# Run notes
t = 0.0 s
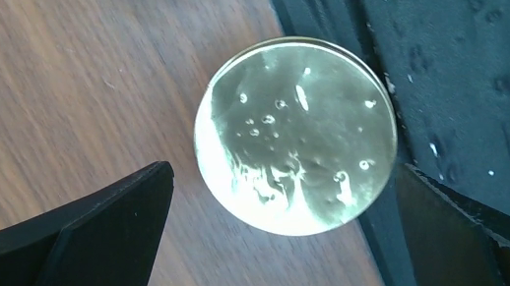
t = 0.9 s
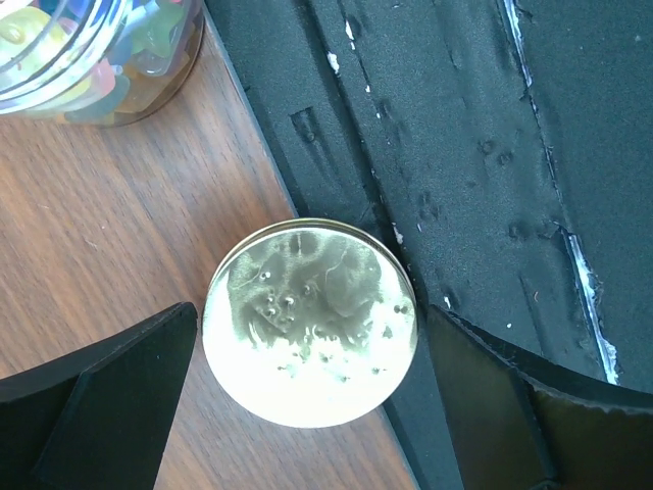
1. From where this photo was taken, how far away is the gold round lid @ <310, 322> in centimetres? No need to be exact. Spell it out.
Fourteen centimetres.
